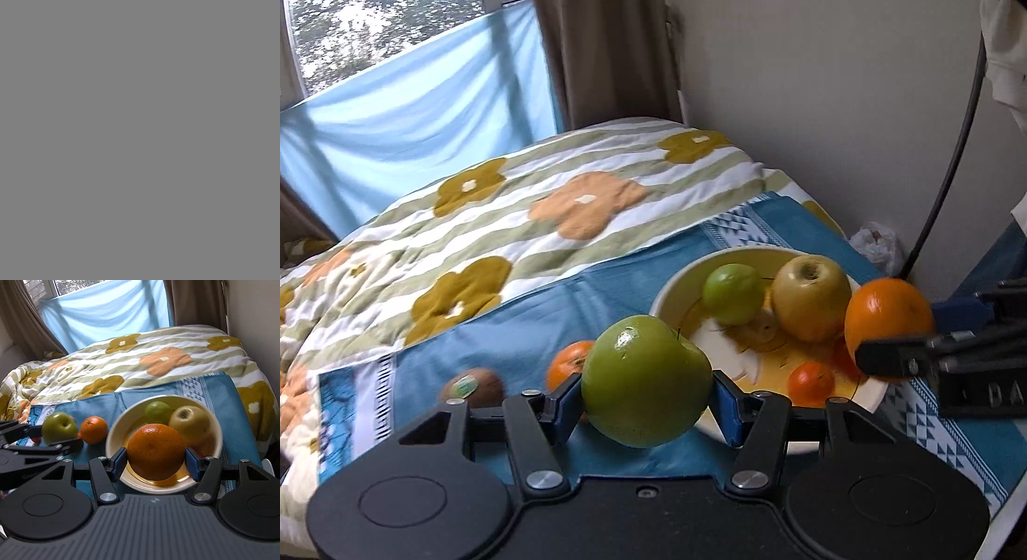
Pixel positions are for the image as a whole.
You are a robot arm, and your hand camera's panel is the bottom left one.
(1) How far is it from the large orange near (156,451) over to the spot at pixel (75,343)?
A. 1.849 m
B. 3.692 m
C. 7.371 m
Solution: A.
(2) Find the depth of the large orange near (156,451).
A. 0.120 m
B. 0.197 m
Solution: A.
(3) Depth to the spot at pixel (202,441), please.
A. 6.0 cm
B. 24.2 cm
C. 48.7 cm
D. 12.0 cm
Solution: B.
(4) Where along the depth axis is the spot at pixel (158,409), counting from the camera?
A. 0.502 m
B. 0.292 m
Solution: B.
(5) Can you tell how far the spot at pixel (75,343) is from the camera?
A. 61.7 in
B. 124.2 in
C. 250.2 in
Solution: A.
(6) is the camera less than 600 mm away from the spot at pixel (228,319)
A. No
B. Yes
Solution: A.
